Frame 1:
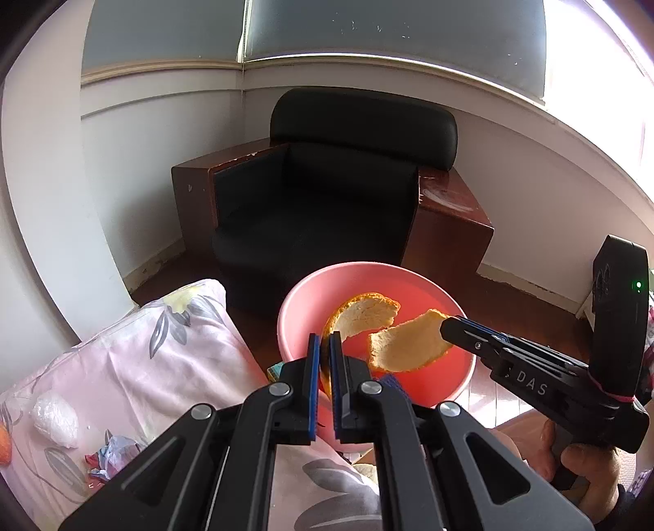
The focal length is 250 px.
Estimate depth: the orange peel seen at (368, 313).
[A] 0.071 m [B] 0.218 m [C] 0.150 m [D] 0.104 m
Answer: C
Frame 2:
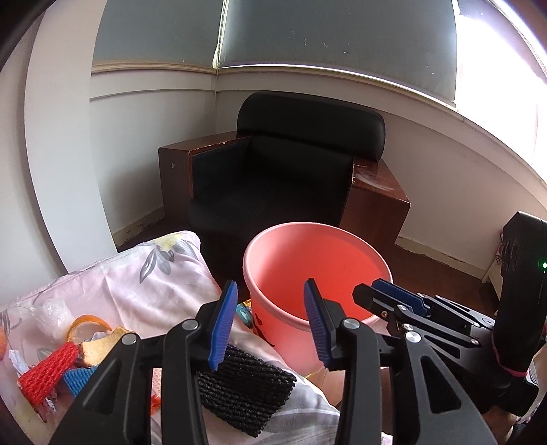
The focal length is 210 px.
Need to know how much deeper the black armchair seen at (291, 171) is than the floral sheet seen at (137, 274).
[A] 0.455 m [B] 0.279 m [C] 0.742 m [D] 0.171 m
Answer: C
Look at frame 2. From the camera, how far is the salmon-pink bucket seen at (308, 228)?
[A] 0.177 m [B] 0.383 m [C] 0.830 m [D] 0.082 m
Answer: B
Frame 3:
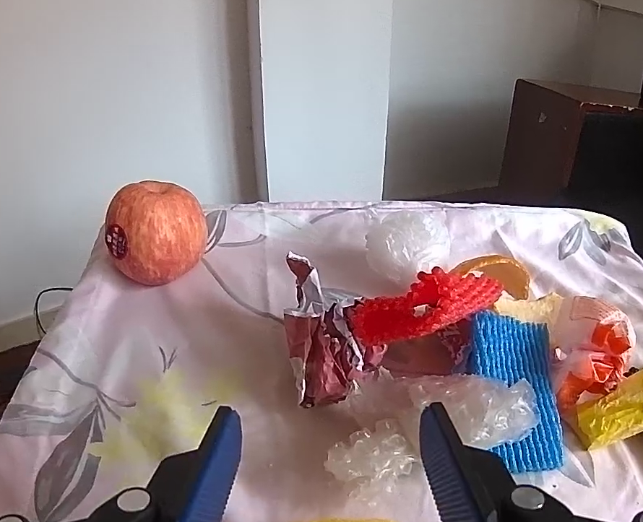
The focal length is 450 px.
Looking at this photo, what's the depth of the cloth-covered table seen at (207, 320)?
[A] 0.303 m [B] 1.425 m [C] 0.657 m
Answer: A
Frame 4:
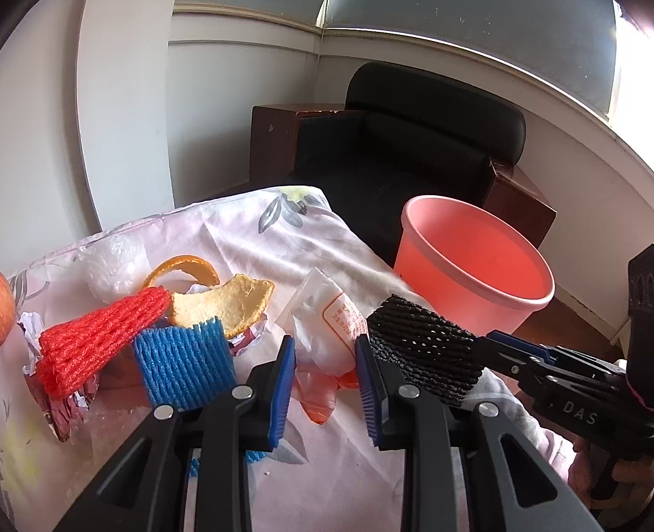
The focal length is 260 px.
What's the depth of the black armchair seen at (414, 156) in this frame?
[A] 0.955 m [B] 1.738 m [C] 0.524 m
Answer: A
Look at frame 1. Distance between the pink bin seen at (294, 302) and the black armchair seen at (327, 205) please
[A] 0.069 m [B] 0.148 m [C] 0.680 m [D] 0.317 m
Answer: C
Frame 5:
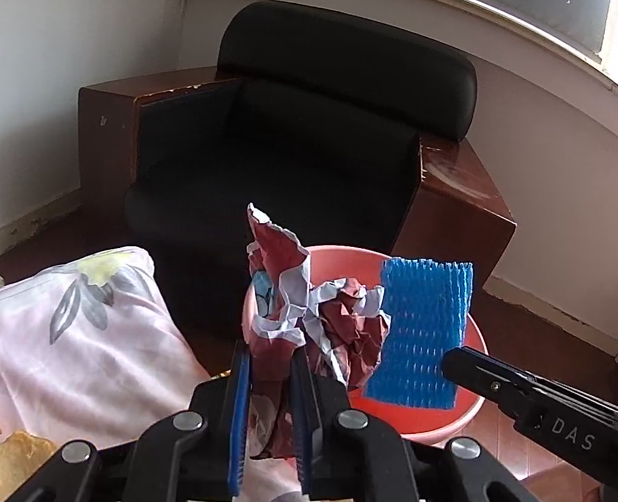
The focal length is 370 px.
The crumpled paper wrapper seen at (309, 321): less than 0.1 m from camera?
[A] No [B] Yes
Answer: A
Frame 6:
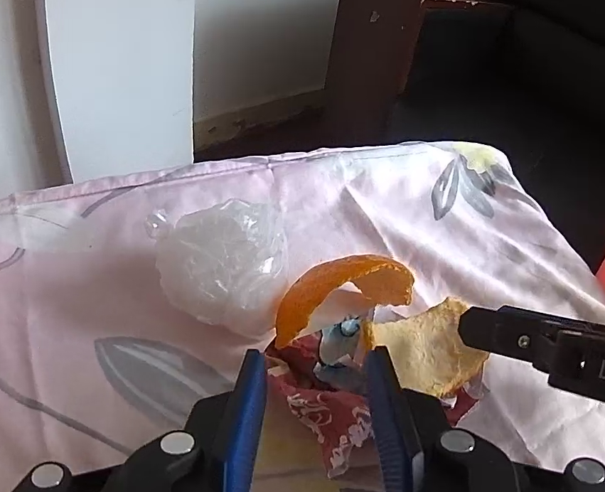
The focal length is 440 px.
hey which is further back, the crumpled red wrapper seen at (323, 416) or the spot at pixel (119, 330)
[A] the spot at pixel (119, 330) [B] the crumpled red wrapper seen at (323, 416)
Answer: A
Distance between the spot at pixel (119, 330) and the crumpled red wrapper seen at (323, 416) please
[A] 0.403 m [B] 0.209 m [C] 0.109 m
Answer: C
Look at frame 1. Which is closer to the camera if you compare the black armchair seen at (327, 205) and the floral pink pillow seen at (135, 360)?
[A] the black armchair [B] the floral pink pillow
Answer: B
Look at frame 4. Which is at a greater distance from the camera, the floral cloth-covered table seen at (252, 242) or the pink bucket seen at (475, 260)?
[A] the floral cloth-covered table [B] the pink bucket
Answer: B
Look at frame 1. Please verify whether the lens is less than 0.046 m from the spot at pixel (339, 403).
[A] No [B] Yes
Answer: A
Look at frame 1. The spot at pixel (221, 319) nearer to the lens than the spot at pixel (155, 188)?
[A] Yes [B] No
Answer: A
